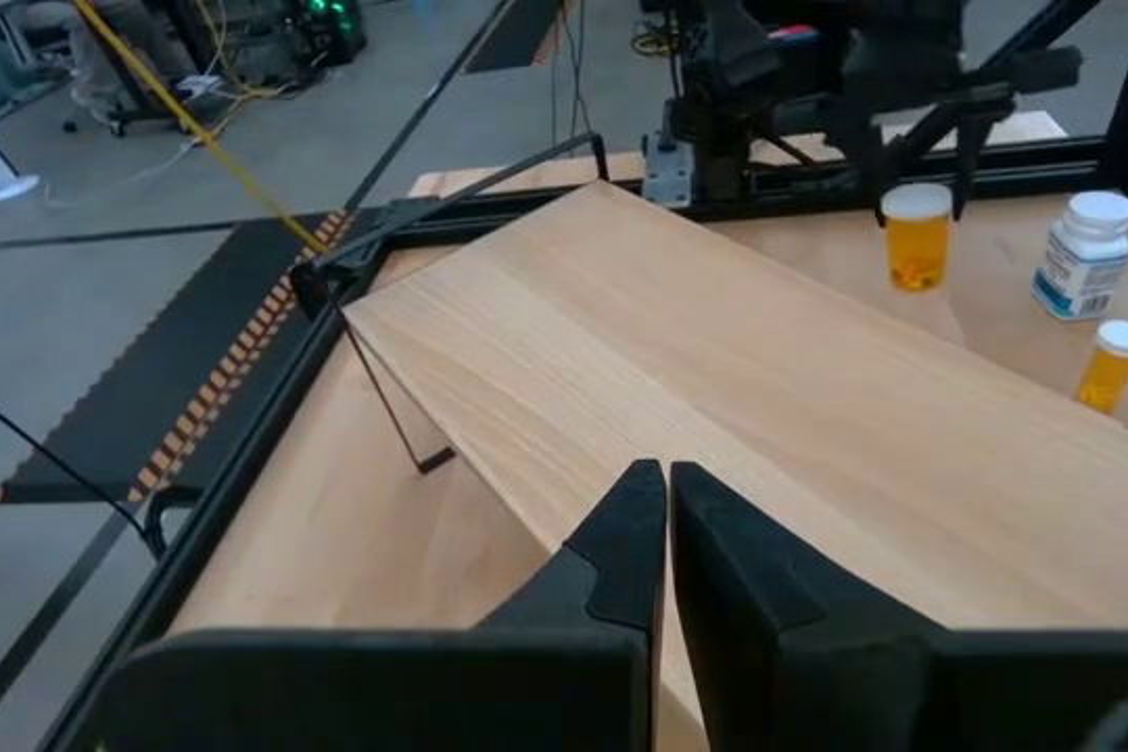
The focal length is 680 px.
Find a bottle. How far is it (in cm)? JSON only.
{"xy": [1076, 280], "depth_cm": 47.8}
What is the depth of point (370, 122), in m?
3.46
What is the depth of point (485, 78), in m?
3.63
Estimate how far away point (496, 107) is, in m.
3.29
